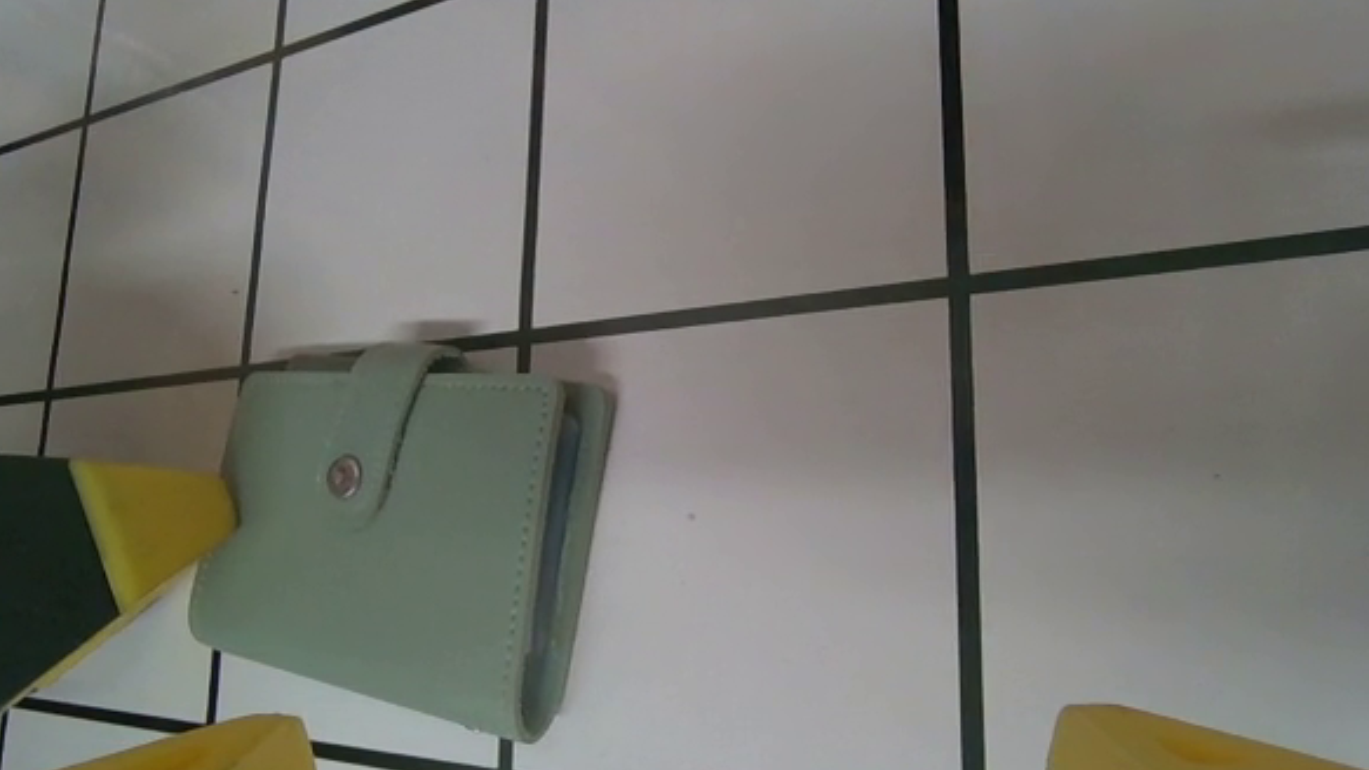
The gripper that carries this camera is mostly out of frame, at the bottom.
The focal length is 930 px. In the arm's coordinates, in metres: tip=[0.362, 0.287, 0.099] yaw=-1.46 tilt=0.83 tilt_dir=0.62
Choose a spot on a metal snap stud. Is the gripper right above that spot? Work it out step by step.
Metal snap stud: pixel (344, 477)
Going straight down, the gripper lands at: (907, 702)
Gap right in the picture ≈ -0.120 m
Gap up in the picture ≈ 0.051 m
Picture right, in the arm's axes = (cos(yaw), sin(yaw)) = (cos(-1.46), sin(-1.46)) = (0.111, -0.994)
Picture up, in the arm's axes = (-sin(yaw), cos(yaw)) = (0.994, 0.111)
Move = gap right * picture right + gap up * picture up = -0.120 * (0.111, -0.994) + 0.051 * (0.994, 0.111) = (0.037, 0.125) m
New position = tip + move = (0.362, 0.287) + (0.037, 0.125) = (0.399, 0.412) m
Distance to move = sqrt(0.037^2 + 0.125^2) = 0.130 m
Lined up (within 0.02 m)? 0.130 >= 0.02, so no
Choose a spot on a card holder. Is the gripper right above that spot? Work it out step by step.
Card holder: pixel (402, 564)
Going straight down, the gripper lands at: (907, 702)
Gap right in the picture ≈ -0.104 m
Gap up in the picture ≈ 0.030 m
Picture right, in the arm's axes = (cos(yaw), sin(yaw)) = (cos(-1.46), sin(-1.46)) = (0.111, -0.994)
Picture up, in the arm's axes = (-sin(yaw), cos(yaw)) = (0.994, 0.111)
Move = gap right * picture right + gap up * picture up = -0.104 * (0.111, -0.994) + 0.030 * (0.994, 0.111) = (0.018, 0.107) m
New position = tip + move = (0.362, 0.287) + (0.018, 0.107) = (0.380, 0.394) m
Distance to move = sqrt(0.018^2 + 0.107^2) = 0.109 m
Lined up (within 0.02 m)? 0.109 >= 0.02, so no
